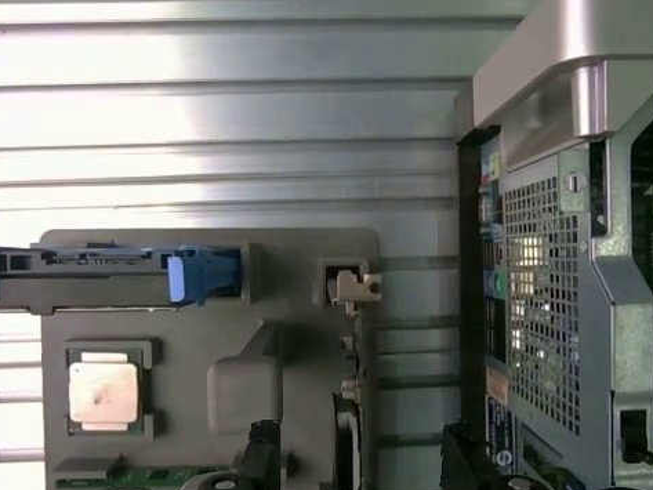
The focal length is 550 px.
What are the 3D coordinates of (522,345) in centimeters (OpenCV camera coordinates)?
(10.3, 5.3, 28.1)

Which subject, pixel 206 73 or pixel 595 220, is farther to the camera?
pixel 206 73

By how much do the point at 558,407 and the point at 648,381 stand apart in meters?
0.06

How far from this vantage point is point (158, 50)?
36.3 cm

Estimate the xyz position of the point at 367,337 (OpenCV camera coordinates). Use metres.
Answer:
(0.028, 0.062, 0.361)

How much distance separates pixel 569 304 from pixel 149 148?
0.27 metres

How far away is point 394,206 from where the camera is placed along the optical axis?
36.4 cm

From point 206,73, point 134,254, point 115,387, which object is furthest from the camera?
point 206,73

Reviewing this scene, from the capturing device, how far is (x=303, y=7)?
362mm

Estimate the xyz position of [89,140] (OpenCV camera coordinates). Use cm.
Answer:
(-15.6, -6.9, 36.3)

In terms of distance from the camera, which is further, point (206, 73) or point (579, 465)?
point (206, 73)

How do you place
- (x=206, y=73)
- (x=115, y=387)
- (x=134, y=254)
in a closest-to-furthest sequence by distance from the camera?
1. (x=134, y=254)
2. (x=115, y=387)
3. (x=206, y=73)

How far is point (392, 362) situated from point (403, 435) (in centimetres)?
5.1

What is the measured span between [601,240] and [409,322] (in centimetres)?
17.3

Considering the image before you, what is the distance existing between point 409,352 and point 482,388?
5.3 centimetres

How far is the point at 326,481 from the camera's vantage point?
356mm

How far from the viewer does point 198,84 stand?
0.36 metres

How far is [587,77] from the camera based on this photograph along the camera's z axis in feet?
0.66

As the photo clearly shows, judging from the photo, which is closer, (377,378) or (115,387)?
(115,387)

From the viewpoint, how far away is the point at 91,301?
0.667 ft

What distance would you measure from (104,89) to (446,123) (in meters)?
0.23

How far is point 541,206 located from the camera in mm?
253

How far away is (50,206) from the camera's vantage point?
0.36 meters
